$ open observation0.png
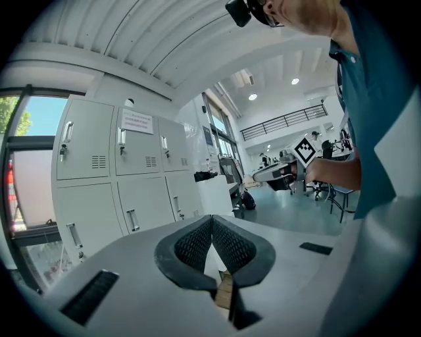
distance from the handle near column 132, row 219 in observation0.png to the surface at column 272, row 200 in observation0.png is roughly 10 ft
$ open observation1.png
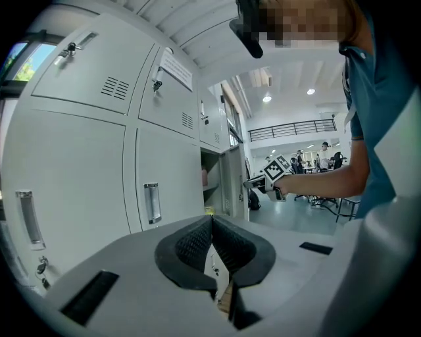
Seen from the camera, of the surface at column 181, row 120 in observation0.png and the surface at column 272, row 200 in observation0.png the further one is the surface at column 272, row 200 in observation0.png.
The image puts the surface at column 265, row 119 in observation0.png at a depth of 18 ft.
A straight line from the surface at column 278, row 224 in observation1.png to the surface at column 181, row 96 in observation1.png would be 8 ft long.
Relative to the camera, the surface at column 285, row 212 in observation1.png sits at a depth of 6 ft.
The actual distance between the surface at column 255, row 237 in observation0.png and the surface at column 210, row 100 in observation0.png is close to 20 ft.
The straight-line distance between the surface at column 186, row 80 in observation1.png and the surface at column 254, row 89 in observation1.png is 21 ft.
